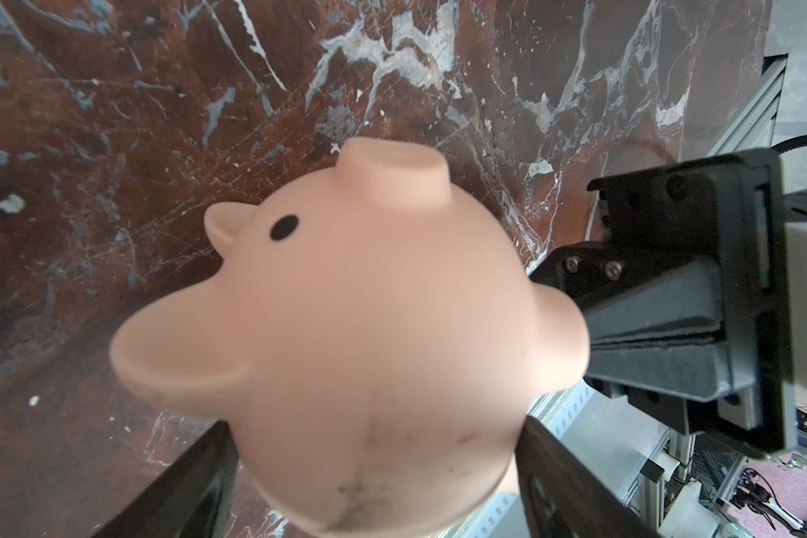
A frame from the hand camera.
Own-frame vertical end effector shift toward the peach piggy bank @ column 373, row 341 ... up
